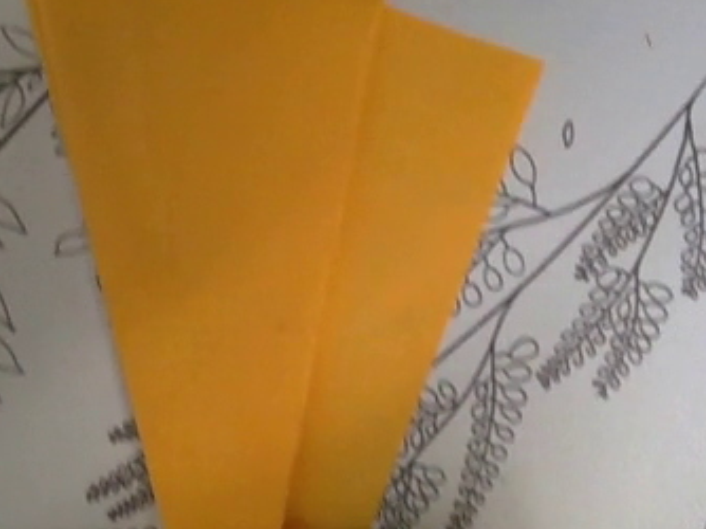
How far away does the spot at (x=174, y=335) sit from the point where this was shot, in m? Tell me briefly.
The camera is separated from the spot at (x=174, y=335) by 0.097 metres.
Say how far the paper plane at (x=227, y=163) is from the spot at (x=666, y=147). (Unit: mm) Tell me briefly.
The 3D distance between the paper plane at (x=227, y=163) and the spot at (x=666, y=147) comes to 53 millimetres.
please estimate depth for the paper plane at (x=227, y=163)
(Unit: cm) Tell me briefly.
In this image, the depth of the paper plane at (x=227, y=163) is roughly 9.9 centimetres.
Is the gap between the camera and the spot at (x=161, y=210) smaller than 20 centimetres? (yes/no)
yes
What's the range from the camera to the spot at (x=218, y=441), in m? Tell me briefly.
From where the picture was taken, the spot at (x=218, y=441) is about 0.095 metres away.
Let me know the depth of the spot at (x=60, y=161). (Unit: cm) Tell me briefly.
The estimated depth of the spot at (x=60, y=161) from the camera is 10.0 centimetres.
